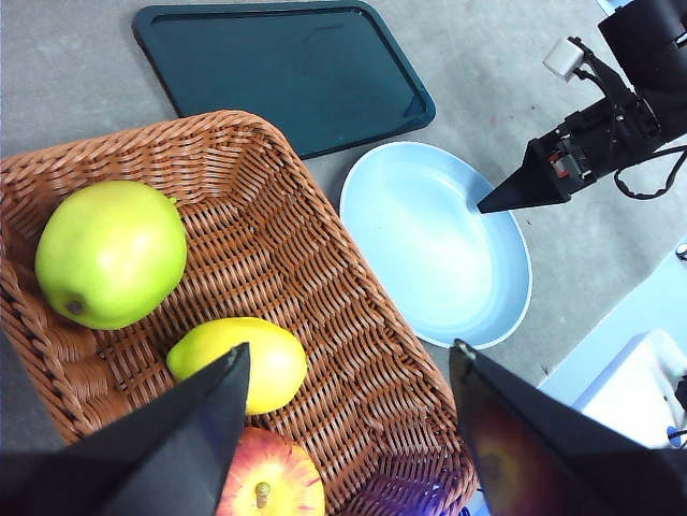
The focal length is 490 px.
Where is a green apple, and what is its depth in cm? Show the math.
Pixel: (111, 255)
Opposite edges: (79, 324), (145, 185)
Size in the image = sqrt((145 - 79)^2 + (324 - 185)^2) = 154 px
Physical size: about 8.1 cm
Depth = focal length * physical size / size in the image = 490 * 8.1 / 154 = 25.8 cm
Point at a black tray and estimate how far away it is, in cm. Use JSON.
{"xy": [284, 65], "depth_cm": 46.4}
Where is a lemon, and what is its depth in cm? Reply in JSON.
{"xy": [275, 366], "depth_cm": 27.5}
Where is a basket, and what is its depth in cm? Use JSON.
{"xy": [323, 356], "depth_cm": 35.0}
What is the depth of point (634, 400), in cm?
48.7
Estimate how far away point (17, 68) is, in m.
0.349
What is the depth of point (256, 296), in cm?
34.6
